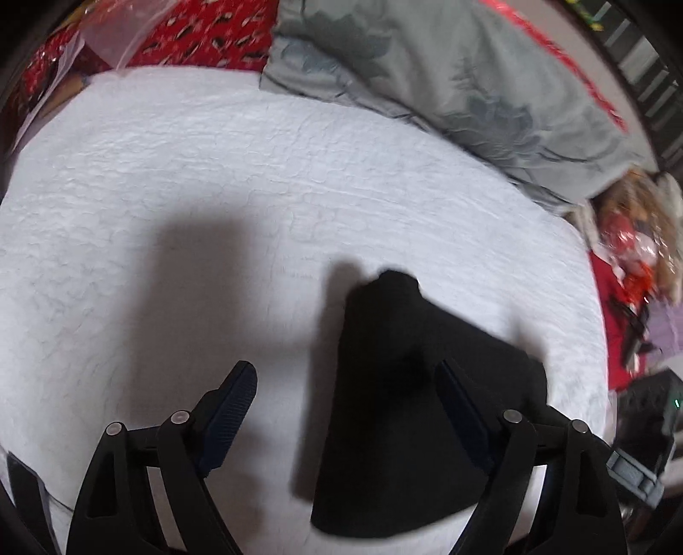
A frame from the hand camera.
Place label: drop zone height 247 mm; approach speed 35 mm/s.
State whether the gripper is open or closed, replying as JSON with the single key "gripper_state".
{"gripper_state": "open"}

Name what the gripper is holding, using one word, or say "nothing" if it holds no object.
Nothing

Find the depth of the grey floral pillow seen at (469, 84). Round it.
Approximately 23 centimeters.

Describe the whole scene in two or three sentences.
A wrist-level camera looks down at a white, textured bed-like surface with a folded piece of black fabric lying on it. A grey pillow with a darker floral pattern rests at the far edge, near some red patterned fabric. Assorted items, including something in clear plastic, are gathered along the right side.

Tell me the distance between point (496, 406) and the grey floral pillow seen at (469, 84). Round it.
Approximately 35 centimeters.

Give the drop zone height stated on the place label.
247 mm

If I'm looking through this camera, how far away is the spot seen at (396, 405)? Round it.
Approximately 11 centimeters.

